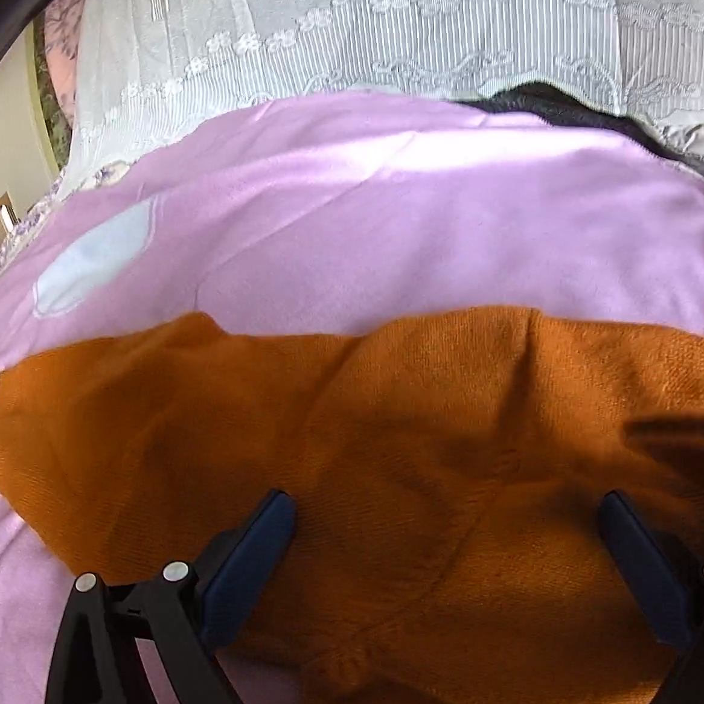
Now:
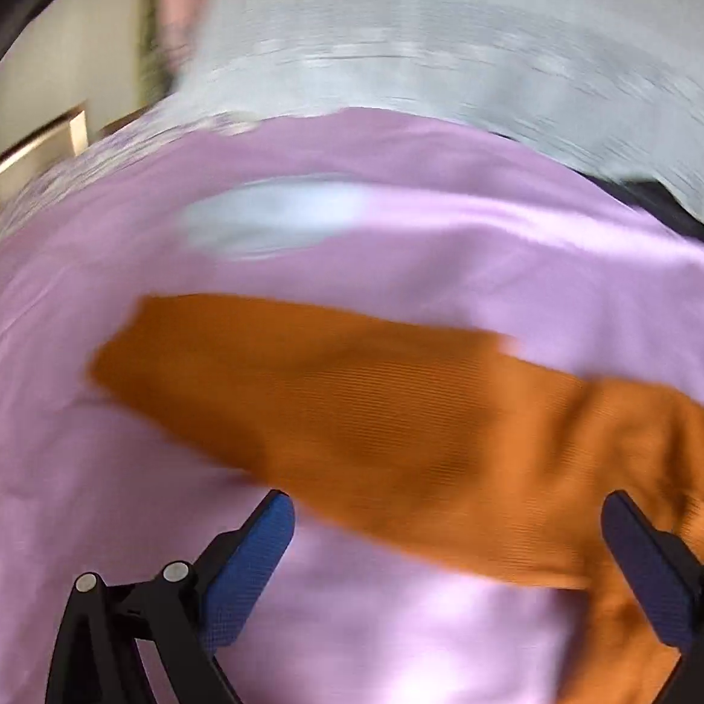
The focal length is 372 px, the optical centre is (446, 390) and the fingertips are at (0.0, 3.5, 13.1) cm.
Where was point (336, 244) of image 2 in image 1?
[130, 266]
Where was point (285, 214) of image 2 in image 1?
[99, 251]
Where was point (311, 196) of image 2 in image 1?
[122, 223]
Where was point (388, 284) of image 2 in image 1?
[156, 290]
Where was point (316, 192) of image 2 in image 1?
[126, 217]
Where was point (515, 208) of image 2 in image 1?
[329, 151]
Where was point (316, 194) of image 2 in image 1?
[126, 219]
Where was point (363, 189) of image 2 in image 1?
[165, 196]
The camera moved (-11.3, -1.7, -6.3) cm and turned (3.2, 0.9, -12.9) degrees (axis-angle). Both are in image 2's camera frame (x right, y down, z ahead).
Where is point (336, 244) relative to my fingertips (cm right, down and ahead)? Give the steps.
Same point in image 1: (130, 266)
Lens distortion: too large to triangulate
Depth ≈ 23.4 cm
Right of the camera ≈ -7.6 cm
Down from the camera ≈ -10.0 cm
Offset = (right, down, depth) − fingertips = (-7.6, -10.0, 23.4) − (0.0, 3.5, 13.1) = (-7.6, -13.5, 10.3) cm
Would closing now pinch that exact spot? no
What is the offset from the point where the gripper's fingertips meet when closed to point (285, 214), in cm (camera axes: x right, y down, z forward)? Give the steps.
Same point in image 1: (99, 251)
Lens distortion: too large to triangulate
Depth ≈ 23.5 cm
Right of the camera ≈ -11.9 cm
Down from the camera ≈ -13.1 cm
Offset = (right, down, depth) − fingertips = (-11.9, -13.1, 23.5) − (0.0, 3.5, 13.1) = (-11.9, -16.6, 10.4) cm
Would closing now pinch that exact spot? no
